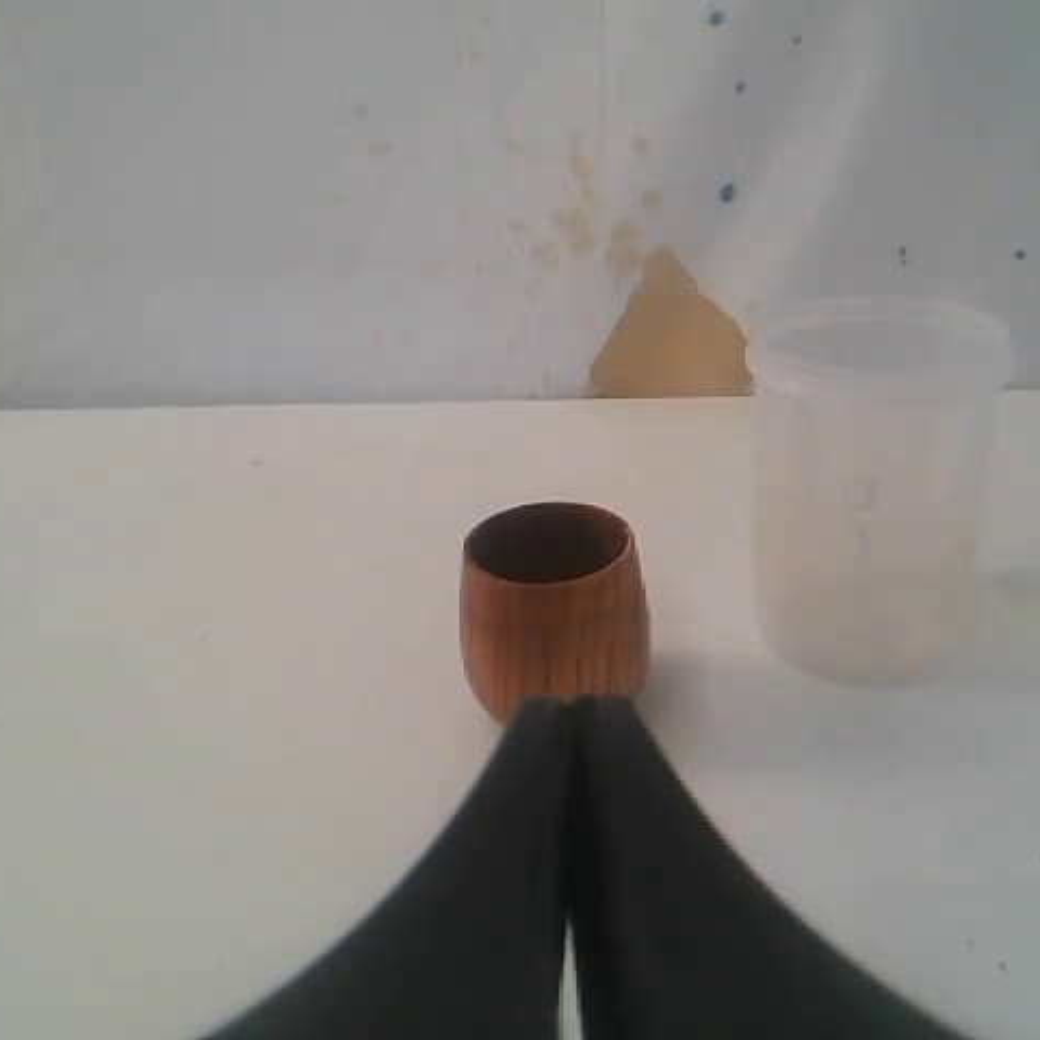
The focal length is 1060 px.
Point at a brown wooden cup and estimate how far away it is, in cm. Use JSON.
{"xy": [553, 609], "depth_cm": 36.7}
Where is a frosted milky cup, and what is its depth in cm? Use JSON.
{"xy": [874, 488], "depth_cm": 39.0}
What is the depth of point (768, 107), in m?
0.682
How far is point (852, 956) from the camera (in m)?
0.325
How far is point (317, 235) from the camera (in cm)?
74.0
